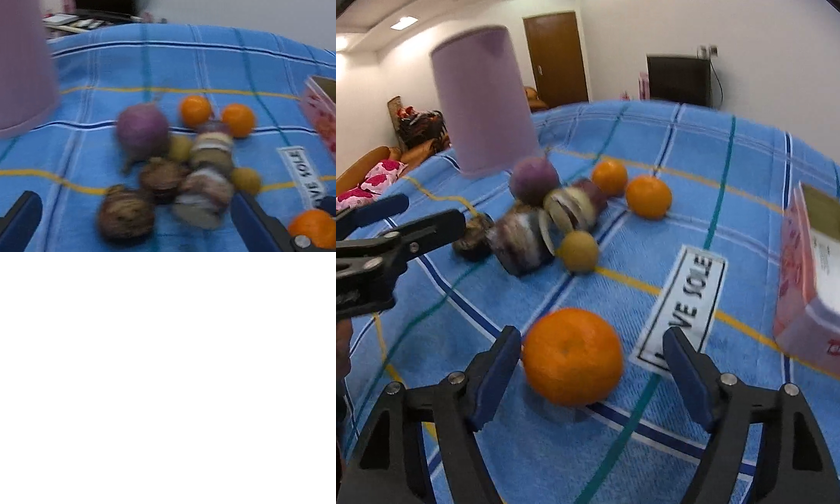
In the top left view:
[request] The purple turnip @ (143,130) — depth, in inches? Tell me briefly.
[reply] The distance between the lens and the purple turnip @ (143,130) is 7.1 in.
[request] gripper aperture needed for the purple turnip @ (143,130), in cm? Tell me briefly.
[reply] The breadth of the purple turnip @ (143,130) is about 4.2 cm.
